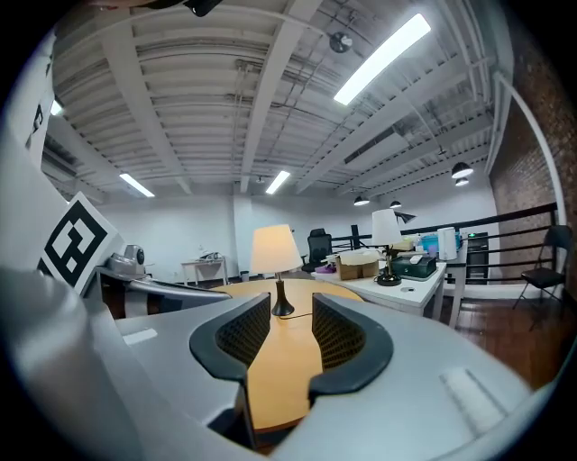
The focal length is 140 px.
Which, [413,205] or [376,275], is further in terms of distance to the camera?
[413,205]

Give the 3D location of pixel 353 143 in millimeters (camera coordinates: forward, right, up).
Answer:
(2222, 1241, 1596)

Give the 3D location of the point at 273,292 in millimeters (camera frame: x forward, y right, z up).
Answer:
(760, -91, -390)

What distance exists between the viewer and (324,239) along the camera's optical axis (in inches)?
105.08

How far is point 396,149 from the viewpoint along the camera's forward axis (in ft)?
7.03

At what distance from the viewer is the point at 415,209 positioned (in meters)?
3.82

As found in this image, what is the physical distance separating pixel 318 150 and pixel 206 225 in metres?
3.60

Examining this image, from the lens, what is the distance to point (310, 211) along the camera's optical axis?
16.103 ft

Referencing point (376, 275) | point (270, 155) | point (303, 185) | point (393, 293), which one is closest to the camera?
point (393, 293)

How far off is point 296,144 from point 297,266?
277.9 cm

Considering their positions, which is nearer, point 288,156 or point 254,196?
point 288,156

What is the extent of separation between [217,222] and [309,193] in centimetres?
334.4

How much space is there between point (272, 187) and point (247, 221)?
1.38 m

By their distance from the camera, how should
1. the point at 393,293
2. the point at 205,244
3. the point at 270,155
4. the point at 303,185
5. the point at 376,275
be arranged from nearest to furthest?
the point at 393,293 → the point at 376,275 → the point at 270,155 → the point at 205,244 → the point at 303,185

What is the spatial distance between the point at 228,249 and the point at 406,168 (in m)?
5.97

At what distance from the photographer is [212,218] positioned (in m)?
3.69

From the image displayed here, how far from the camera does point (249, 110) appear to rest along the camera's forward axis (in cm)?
160.1

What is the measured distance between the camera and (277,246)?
46.8 cm

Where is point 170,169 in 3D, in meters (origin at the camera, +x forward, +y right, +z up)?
(2.248, -2.538, 1.229)

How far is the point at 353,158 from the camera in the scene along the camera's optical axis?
8.804 feet

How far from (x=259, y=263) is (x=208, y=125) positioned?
8.185 feet

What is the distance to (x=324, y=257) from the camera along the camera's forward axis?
2607 mm

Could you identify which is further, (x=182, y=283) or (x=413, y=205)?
(x=413, y=205)
